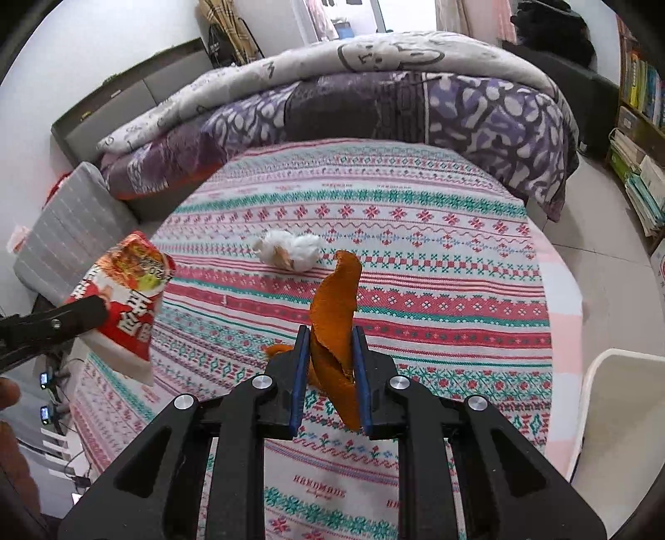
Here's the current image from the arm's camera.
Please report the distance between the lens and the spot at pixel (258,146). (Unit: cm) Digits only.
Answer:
47.9
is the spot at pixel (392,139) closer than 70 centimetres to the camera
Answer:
yes
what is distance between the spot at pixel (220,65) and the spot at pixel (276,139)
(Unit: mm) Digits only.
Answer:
2145
